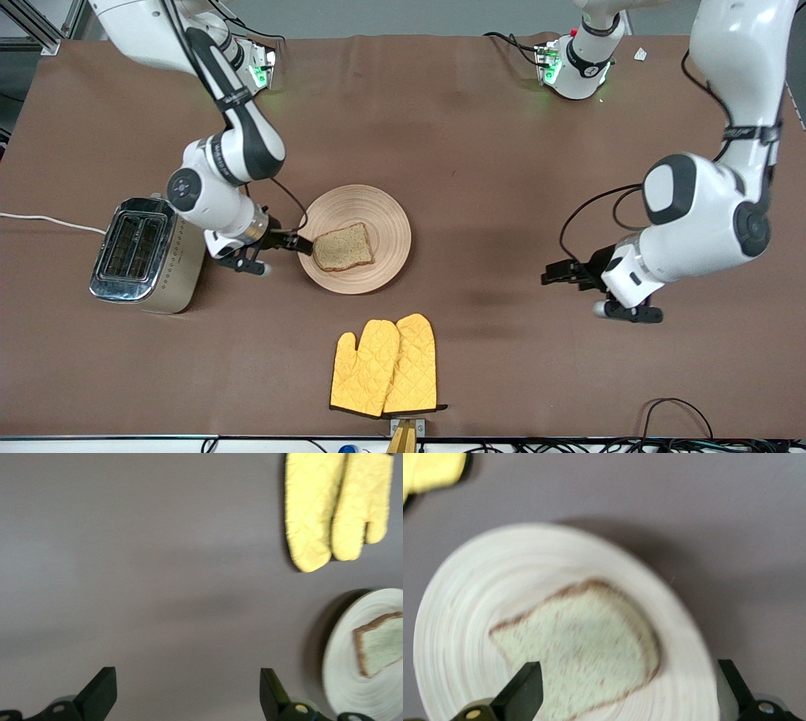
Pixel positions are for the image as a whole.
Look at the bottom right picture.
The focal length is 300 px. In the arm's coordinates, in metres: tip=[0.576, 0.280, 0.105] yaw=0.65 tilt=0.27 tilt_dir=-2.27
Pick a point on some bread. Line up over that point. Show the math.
Bread: pixel (582, 642)
Spot straight below the gripper: (658, 619)
Offset right in the image ≈ -0.065 m
Offset up in the image ≈ -0.025 m
Image right, in the arm's axes = (cos(yaw), sin(yaw)) = (cos(0.65), sin(0.65)) = (0.796, 0.605)
Image up, in the arm's axes = (-sin(yaw), cos(yaw)) = (-0.605, 0.796)
Move = offset right × image right + offset up × image up = -0.065 × (0.796, 0.605) + (-0.025) × (-0.605, 0.796) = (-0.037, -0.059) m
Target = tip + move = (0.576, 0.280) + (-0.037, -0.059) = (0.539, 0.221) m
Length of the move = √((-0.037)² + (-0.059)²) = 0.070 m
Lined up to begin with (within 0.02 m)? 0.070 ≥ 0.02, so no
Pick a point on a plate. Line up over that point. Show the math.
Plate: pixel (478, 602)
Spot straight below the gripper: (658, 619)
Offset right in the image ≈ -0.179 m
Offset up in the image ≈ -0.002 m
Image right, in the arm's axes = (cos(yaw), sin(yaw)) = (cos(0.65), sin(0.65)) = (0.796, 0.605)
Image up, in the arm's axes = (-sin(yaw), cos(yaw)) = (-0.605, 0.796)
Move = offset right × image right + offset up × image up = -0.179 × (0.796, 0.605) + (-0.002) × (-0.605, 0.796) = (-0.141, -0.110) m
Target = tip + move = (0.576, 0.280) + (-0.141, -0.110) = (0.435, 0.170) m
Length of the move = √((-0.141)² + (-0.110)²) = 0.179 m
Lined up to begin with (within 0.02 m)? 0.179 ≥ 0.02, so no
